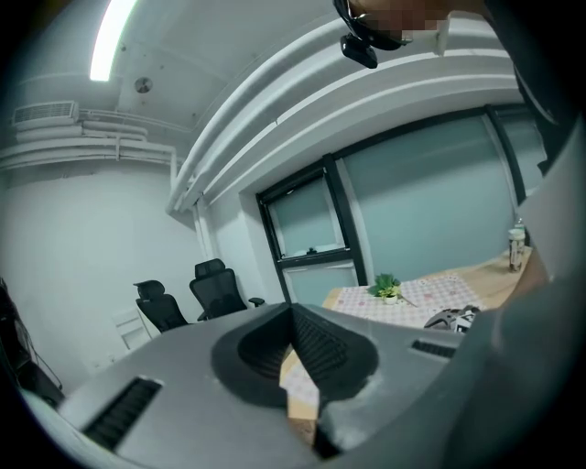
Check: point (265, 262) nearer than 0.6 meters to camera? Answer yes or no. No.
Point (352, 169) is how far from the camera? 1.11 meters.
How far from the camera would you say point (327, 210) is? 1.29 meters.
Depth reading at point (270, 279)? 1.46 meters.
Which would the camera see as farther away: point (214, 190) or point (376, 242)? Point (214, 190).
